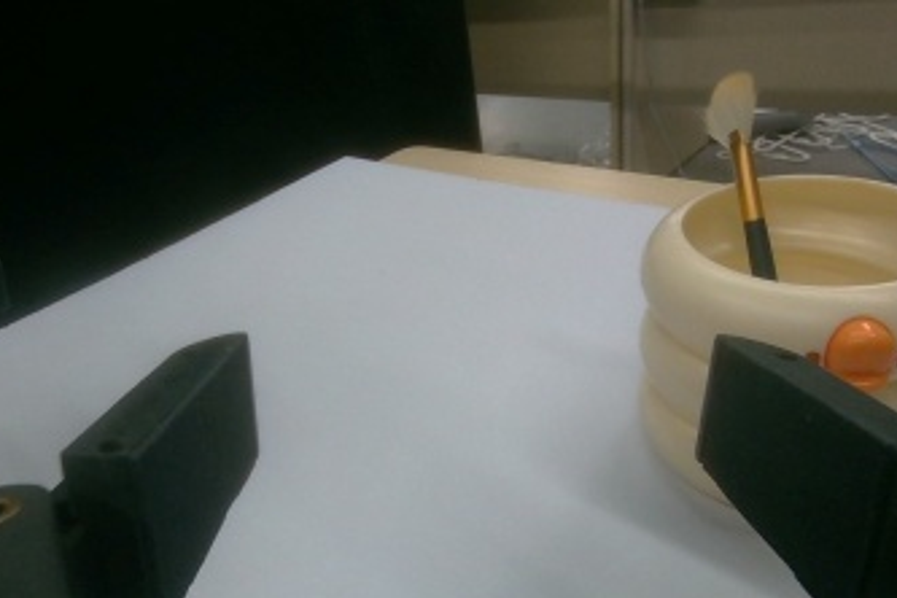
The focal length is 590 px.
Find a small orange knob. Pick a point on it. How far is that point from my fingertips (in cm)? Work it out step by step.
Where the fingertips would meet: pixel (467, 369), depth ~ 11.2 cm
Small orange knob: pixel (863, 351), depth ~ 16.1 cm
Ahead = object depth - fingertip depth = 16.1 - 11.2 = 4.9 cm
Right of the fingertips ~ 11.4 cm
Down from the fingertips ~ -0.1 cm
Total distance = sqrt(ahead**2 + right**2 + down**2) = sqrt(4.9**2 + 11.4**2 + (-0.1)**2) = 12.4 cm
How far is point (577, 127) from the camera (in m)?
1.738
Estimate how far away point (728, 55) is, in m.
1.347
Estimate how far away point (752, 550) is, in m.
0.213
